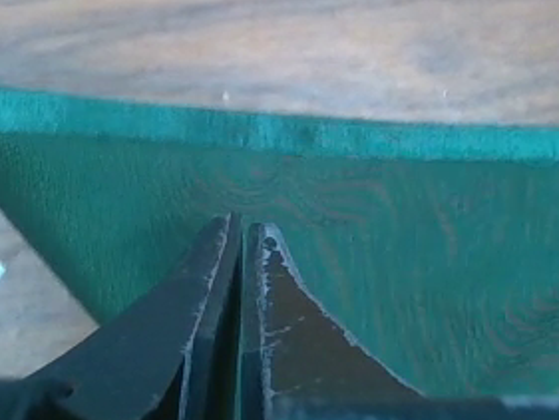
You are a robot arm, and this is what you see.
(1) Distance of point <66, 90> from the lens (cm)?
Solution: 18.6 centimetres
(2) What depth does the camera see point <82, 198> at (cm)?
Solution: 18.4 centimetres
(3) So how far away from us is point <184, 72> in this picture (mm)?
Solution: 190 millimetres
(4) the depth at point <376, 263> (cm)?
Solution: 19.4 centimetres
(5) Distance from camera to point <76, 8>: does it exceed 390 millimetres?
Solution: nope
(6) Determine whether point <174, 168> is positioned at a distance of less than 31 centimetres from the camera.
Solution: yep
